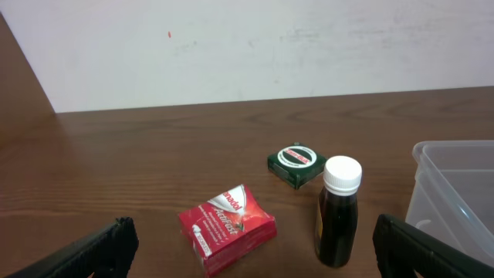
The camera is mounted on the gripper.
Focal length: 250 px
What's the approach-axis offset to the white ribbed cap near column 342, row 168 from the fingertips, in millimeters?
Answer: 105 mm.
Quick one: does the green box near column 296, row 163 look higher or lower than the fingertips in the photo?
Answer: Higher.
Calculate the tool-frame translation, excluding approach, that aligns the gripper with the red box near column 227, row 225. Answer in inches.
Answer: Left by 0.9 in, down by 4.9 in.
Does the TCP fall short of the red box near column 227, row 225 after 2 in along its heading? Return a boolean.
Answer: True
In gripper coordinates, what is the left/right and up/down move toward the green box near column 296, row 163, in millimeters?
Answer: Right by 67 mm, down by 115 mm.
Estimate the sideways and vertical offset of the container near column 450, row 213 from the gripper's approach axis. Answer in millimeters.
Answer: Right by 172 mm, down by 77 mm.
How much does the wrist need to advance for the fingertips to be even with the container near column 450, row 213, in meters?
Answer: 0.092 m.
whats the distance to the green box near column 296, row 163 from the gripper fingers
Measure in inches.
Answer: 10.6 in.
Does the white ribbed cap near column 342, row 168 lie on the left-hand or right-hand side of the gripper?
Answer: Right.
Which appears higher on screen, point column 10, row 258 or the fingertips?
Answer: The fingertips.
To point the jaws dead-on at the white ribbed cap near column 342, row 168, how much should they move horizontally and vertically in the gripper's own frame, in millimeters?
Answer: Right by 78 mm, down by 41 mm.
